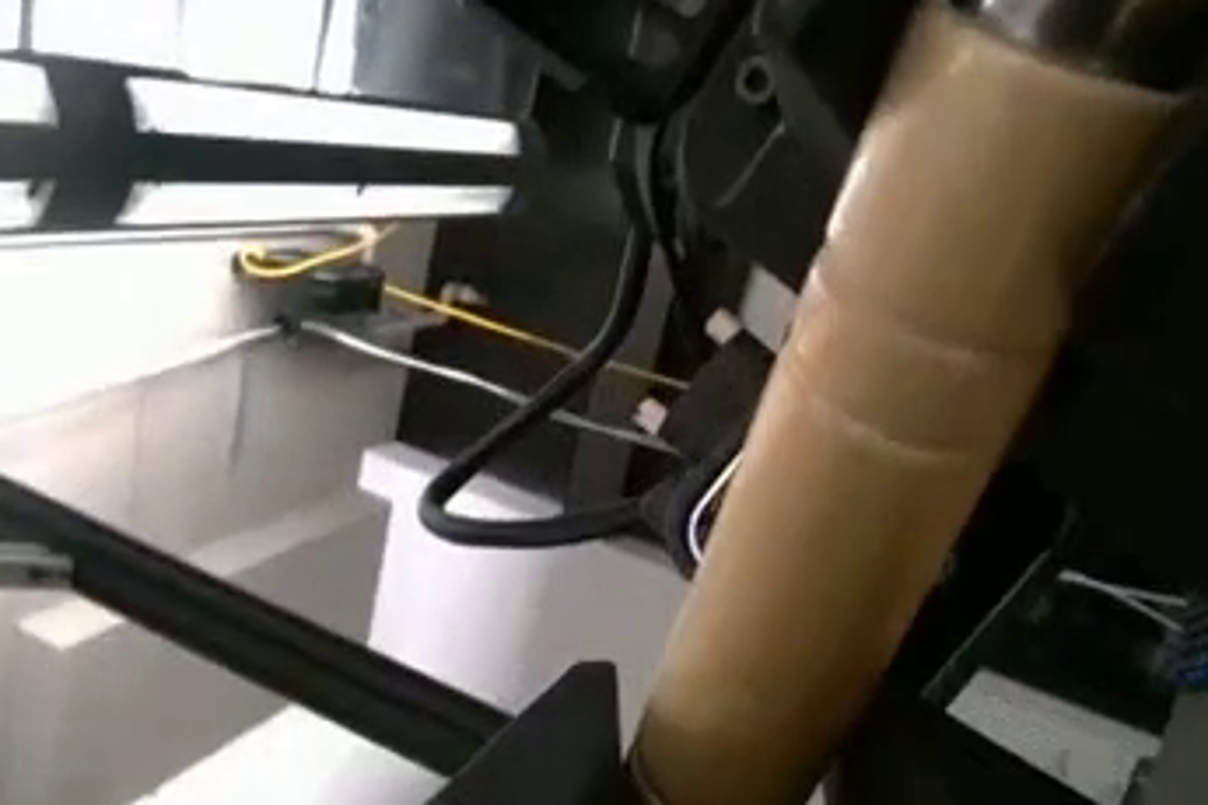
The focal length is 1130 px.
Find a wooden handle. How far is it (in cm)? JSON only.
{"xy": [1003, 148], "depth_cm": 6.9}
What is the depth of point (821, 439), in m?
0.08
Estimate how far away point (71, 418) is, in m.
2.60
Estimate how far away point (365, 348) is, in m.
3.34
